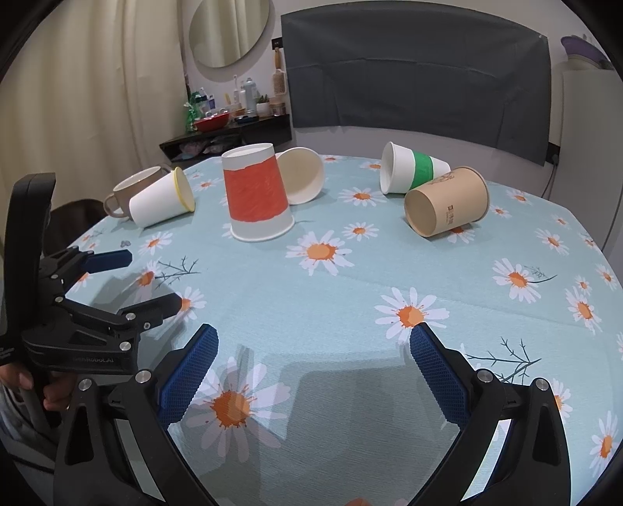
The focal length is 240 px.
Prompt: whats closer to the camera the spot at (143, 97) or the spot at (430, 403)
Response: The spot at (430, 403).

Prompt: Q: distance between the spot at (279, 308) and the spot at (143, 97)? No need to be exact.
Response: About 1367 millimeters.

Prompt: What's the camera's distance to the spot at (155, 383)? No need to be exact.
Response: About 61 millimeters.

